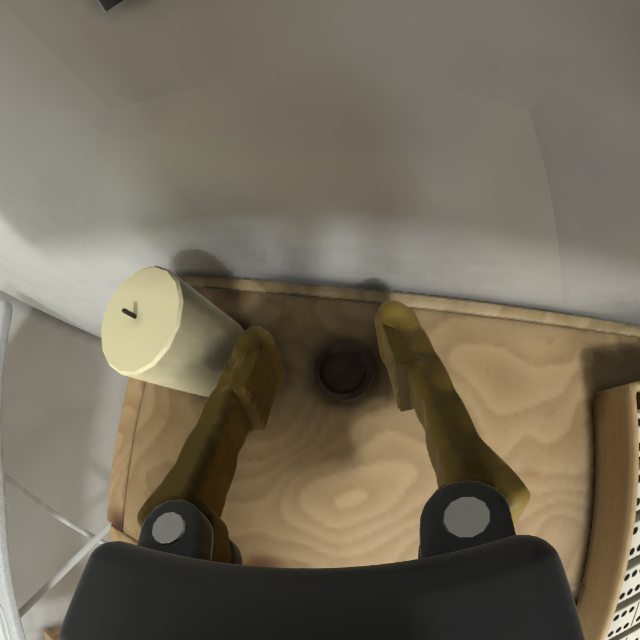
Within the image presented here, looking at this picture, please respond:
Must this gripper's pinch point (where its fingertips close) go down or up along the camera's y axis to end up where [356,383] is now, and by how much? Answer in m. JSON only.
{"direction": "down", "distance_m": 0.020}

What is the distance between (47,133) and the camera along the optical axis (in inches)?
2.97

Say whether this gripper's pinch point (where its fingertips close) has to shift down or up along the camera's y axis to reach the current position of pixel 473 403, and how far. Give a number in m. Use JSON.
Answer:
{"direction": "down", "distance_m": 0.031}

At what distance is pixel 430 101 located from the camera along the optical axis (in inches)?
2.38

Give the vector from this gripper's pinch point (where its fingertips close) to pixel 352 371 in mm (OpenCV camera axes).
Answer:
(13, 14, 13)

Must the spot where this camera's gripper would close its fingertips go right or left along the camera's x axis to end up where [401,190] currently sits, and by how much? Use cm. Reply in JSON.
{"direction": "right", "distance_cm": 2.4}

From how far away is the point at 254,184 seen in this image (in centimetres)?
10.6

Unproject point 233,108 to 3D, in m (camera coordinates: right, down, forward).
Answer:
(-0.025, -0.061, 0.072)

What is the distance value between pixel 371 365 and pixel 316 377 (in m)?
0.028

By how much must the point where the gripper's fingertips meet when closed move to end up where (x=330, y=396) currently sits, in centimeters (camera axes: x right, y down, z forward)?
(0.2, 2.6, 1.1)

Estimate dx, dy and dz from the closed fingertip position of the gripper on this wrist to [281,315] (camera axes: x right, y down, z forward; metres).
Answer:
(-0.025, -0.014, 0.040)

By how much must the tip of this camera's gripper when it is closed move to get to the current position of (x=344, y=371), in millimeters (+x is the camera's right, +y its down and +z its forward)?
(9, 14, 13)

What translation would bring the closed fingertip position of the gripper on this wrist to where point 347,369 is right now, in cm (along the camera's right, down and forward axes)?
(1.0, 1.3, 1.3)

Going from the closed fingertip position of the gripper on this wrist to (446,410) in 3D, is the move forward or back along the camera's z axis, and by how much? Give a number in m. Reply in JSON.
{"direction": "back", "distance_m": 0.062}

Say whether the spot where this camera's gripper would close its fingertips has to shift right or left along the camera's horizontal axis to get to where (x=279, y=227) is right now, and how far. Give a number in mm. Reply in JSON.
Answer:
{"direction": "left", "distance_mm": 21}

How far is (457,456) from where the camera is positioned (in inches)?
2.37

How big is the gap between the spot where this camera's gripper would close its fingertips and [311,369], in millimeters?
31

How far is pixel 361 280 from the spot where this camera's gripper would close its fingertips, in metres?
0.049

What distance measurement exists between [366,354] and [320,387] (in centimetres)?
2.8

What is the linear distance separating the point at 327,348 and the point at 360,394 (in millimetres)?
29
